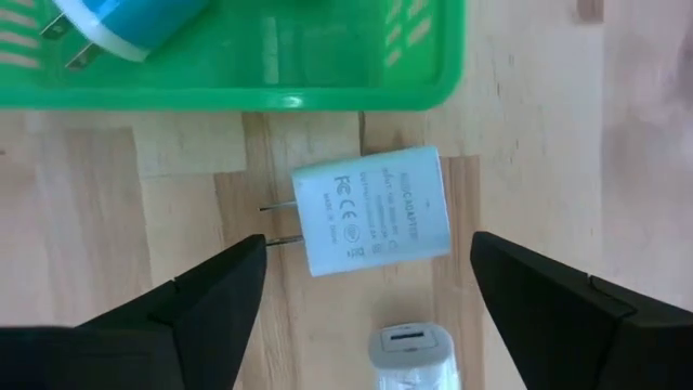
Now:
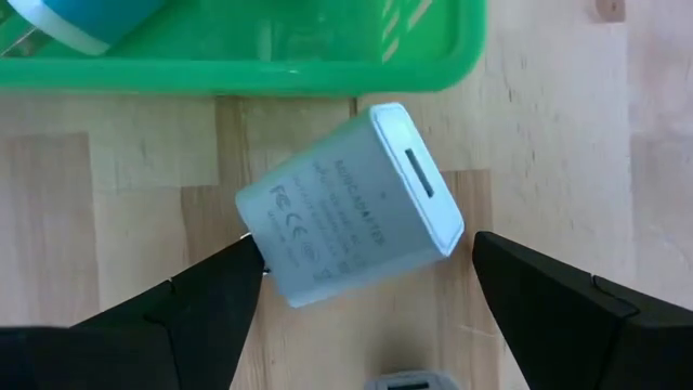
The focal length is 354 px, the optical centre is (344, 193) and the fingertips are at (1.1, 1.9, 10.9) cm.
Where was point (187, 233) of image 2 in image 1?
[221, 212]
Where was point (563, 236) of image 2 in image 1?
[541, 213]
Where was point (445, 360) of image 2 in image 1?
[439, 314]
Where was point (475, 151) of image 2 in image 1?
[467, 139]
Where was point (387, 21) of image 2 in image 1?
[390, 28]
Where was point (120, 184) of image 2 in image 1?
[163, 171]
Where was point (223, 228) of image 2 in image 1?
[253, 207]
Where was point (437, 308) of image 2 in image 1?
[433, 272]
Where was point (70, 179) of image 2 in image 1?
[120, 166]
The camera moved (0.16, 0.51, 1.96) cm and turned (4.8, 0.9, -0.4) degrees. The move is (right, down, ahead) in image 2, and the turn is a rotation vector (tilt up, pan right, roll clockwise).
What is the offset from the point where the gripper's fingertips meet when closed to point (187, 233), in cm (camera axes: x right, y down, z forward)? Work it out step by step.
Match in image 1: (221, 212)
Lens distortion: small
With the camera's turn undone = (221, 212) rotated by (-4.8, -0.9, 0.4) degrees = (213, 241)
Shift in x = 213 - 187 = 26 px
Pixels from centre = 213 - 344 = -131 px
Depth = (focal length * move right - pixels from centre * move ahead) / shift = (354 * 0.16 - (-131) * 1.96) / 26 = (56.64 - (-256.76)) / 26 = 313.4 / 26 = 12.1 cm
Right of the camera = (x - centre x) * depth / focal length = (187 - 344) * 12.1 / 354 = -5.4 cm
Down from the camera = (y - centre y) * depth / focal length = (233 - 193) * 12.1 / 354 = 1.4 cm
Offset = (right, down, depth) - fingertips = (-5.4, 1.4, 12.1) - (1.1, 1.9, 10.9) = (-6.5, -0.5, 1.2) cm
If I closed now, would that point be between the fingertips? no
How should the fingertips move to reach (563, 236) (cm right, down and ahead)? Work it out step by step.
Match in image 1: (541, 213)
Lens distortion: small
With the camera's turn undone = (541, 213) rotated by (-4.8, -0.9, 0.4) degrees = (535, 244)
Shift in x = 535 - 563 = -28 px
Pixels from centre = 535 - 344 = 191 px
Depth = (focal length * move right - pixels from centre * move ahead) / shift = (354 * 0.16 - 191 * 1.96) / (-28) = (56.64 - 374.36) / (-28) = -317.72 / (-28) = 11.3 cm
Right of the camera = (x - centre x) * depth / focal length = (563 - 344) * 11.3 / 354 = 7.0 cm
Down from the camera = (y - centre y) * depth / focal length = (236 - 193) * 11.3 / 354 = 1.4 cm
Offset = (right, down, depth) - fingertips = (7.0, 1.4, 11.3) - (1.1, 1.9, 10.9) = (5.9, -0.5, 0.4) cm
If I closed now, would that point be between the fingertips? no
